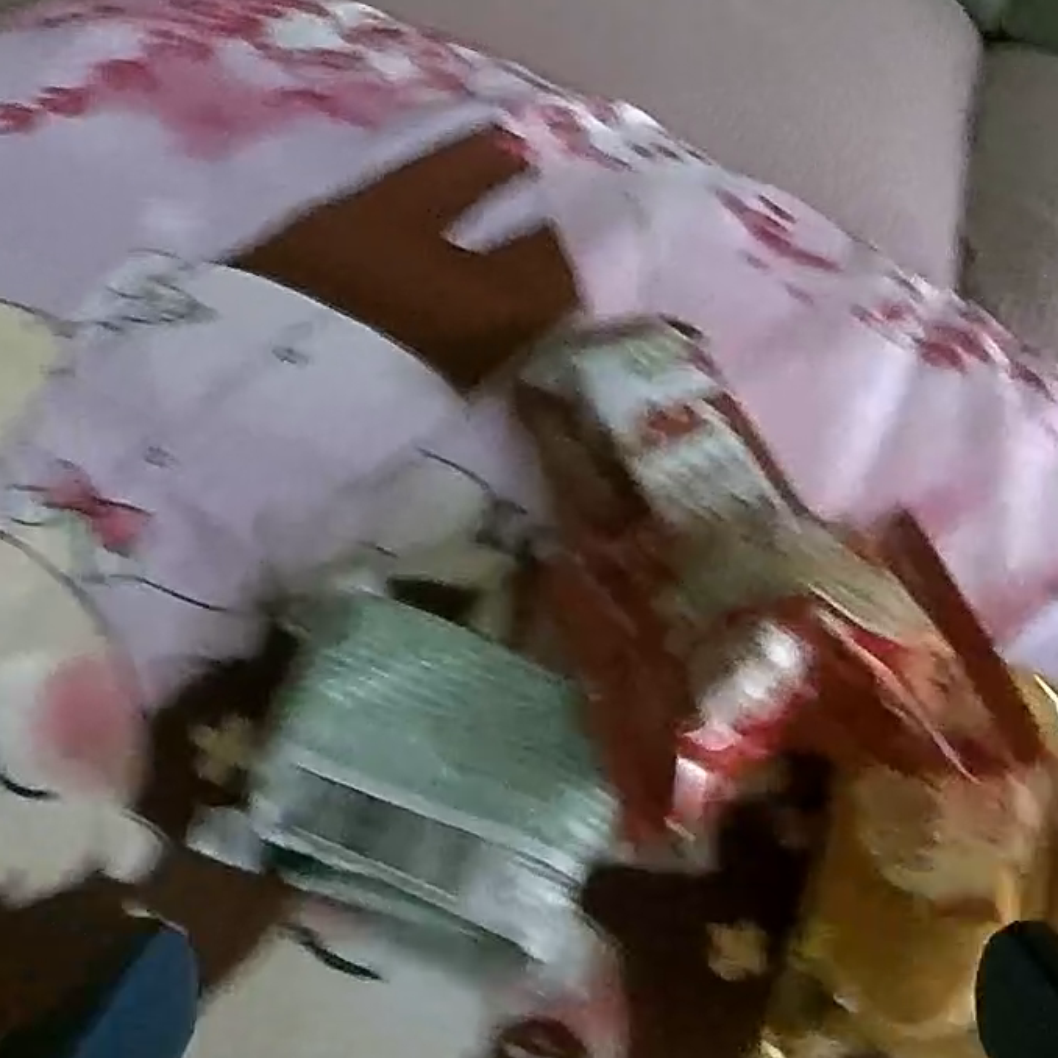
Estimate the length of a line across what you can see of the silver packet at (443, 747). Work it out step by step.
True size ≈ 5.3 cm
Opposite edges: (374, 913), (490, 639)
Size in pixels = √((490 - 374)² + (913 - 639)²) = 298 px
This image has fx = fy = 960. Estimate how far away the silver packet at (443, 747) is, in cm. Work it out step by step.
Distance = focal length · true size / size in pixels = 960 · 5.3 / 298 = 17.1 cm
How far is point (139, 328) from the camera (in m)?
0.201
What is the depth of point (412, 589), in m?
0.197
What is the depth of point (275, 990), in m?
0.157
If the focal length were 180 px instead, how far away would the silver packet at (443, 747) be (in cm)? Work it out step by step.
Distance = focal length · true size / size in pixels = 180 · 5.3 / 298 = 3.2 cm
